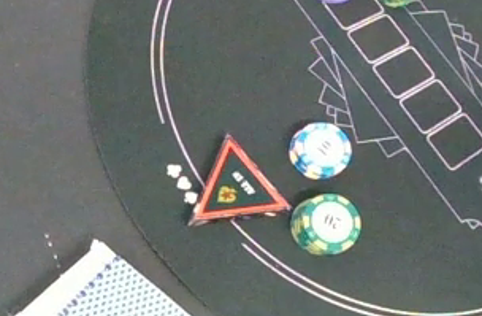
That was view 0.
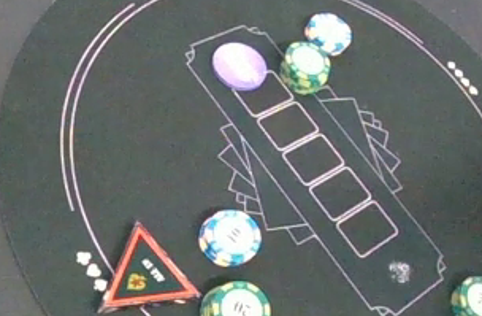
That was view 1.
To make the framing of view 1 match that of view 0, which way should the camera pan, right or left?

Left.

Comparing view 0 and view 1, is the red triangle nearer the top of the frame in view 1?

No.

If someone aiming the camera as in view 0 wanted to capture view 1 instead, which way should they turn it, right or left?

Right.

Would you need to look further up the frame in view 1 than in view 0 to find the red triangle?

No.

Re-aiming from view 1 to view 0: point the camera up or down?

Down.

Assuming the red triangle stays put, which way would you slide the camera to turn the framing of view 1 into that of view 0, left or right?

Left.

